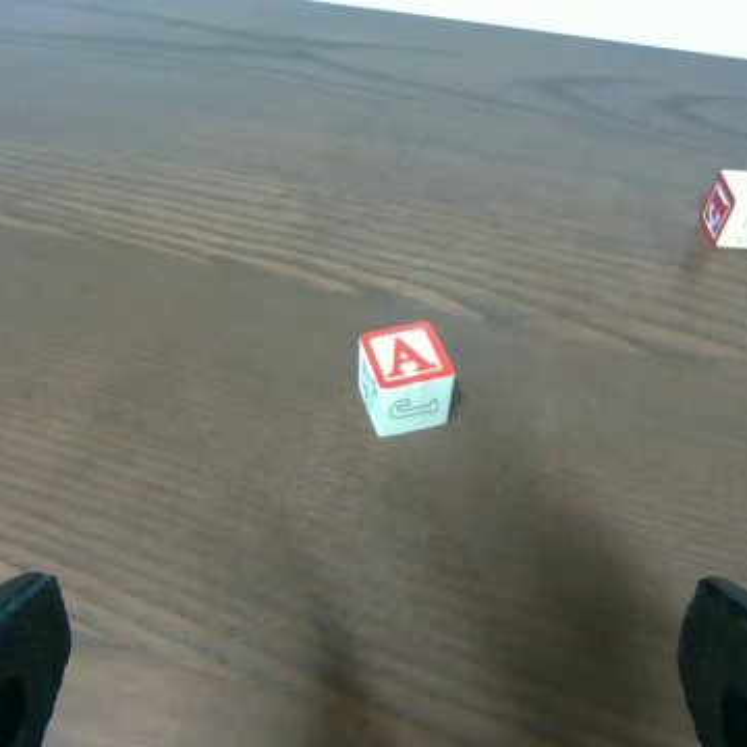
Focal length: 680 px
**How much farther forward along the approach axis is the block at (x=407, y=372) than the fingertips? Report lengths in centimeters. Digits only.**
15.6

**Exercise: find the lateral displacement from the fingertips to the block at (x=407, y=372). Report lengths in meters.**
right by 0.015

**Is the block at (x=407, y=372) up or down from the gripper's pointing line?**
down

